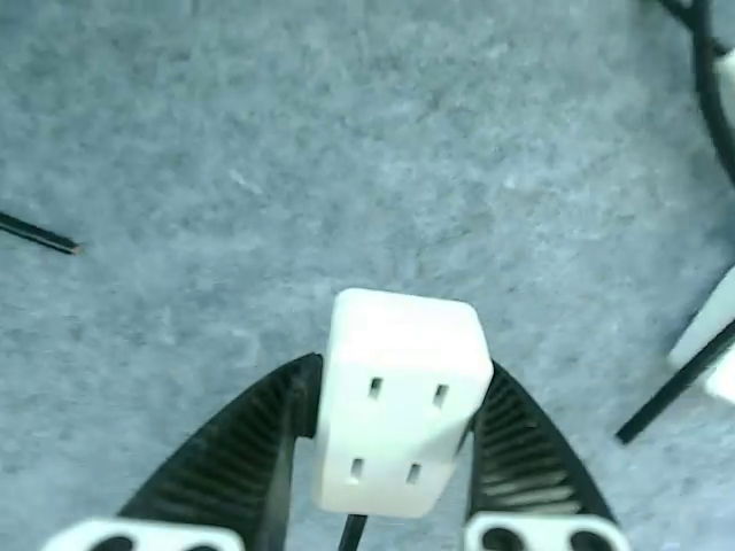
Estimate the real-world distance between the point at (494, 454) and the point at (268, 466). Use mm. 40 millimetres
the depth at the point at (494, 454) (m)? 0.094 metres
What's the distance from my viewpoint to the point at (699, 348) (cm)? 15.7 centimetres
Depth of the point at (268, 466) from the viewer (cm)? 9.1 centimetres
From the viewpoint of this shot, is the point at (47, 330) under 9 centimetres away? no
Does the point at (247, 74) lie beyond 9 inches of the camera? no
